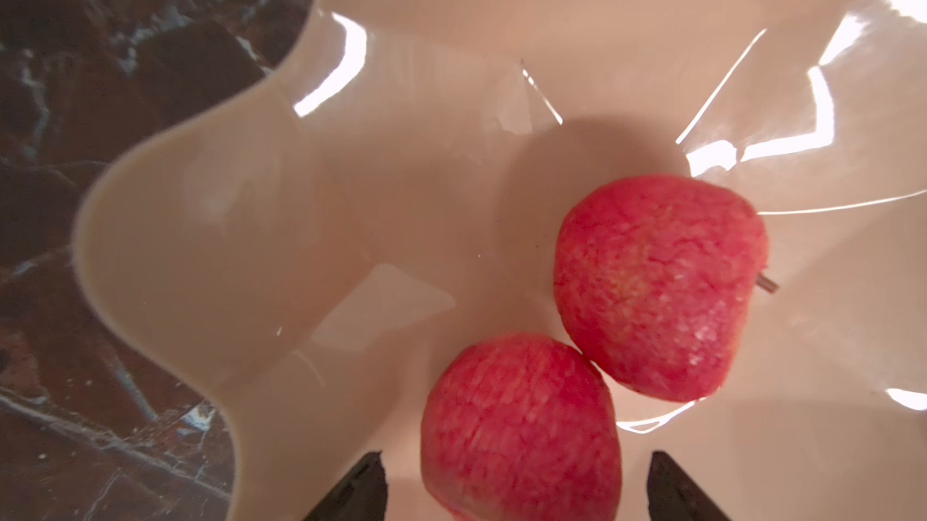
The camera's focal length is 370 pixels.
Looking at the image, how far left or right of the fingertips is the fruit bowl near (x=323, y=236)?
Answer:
Maybe 4.8 cm left.
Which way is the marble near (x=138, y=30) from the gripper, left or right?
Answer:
I'd say left.
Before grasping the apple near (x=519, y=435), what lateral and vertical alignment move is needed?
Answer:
0.2 cm right and 2.0 cm up to line up with the apple near (x=519, y=435).
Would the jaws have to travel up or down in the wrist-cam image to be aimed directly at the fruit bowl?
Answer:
It has to go up to point at the fruit bowl.
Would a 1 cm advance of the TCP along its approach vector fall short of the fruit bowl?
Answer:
Yes.
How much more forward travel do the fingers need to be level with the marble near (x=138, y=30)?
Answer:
Something like 8.4 cm.
